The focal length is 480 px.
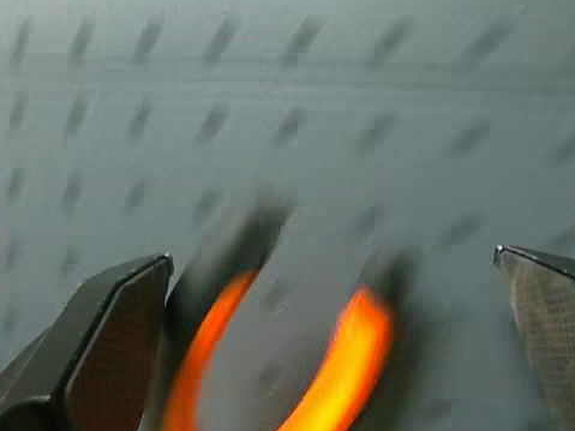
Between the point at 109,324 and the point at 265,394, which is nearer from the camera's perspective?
the point at 109,324

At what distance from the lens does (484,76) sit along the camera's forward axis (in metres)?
0.120

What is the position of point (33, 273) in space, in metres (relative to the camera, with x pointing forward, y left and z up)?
(0.156, 0.084, -0.019)

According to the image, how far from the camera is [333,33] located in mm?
130

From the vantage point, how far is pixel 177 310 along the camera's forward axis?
0.433 feet

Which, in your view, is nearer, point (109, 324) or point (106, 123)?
point (109, 324)

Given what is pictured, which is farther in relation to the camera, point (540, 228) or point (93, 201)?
point (93, 201)

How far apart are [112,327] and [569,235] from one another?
0.348 ft

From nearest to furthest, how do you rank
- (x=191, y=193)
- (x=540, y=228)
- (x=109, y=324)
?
(x=109, y=324)
(x=540, y=228)
(x=191, y=193)

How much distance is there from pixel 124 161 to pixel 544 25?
12.1 cm

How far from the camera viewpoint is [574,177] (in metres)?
0.115

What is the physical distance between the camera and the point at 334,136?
13.0cm

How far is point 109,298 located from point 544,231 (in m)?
0.101

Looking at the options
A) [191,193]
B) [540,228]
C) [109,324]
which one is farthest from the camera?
[191,193]

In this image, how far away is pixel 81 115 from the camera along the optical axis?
151 millimetres

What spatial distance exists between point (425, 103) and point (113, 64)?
95 millimetres

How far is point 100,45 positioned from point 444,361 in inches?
5.39

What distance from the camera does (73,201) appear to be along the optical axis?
151 mm

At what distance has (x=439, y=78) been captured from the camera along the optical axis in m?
0.123

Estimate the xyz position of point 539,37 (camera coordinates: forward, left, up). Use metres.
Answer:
(0.117, -0.063, 0.044)

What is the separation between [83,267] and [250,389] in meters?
0.068

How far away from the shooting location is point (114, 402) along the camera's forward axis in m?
0.072

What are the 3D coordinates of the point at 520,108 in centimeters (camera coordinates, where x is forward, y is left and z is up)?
(11.8, -5.9, 2.7)
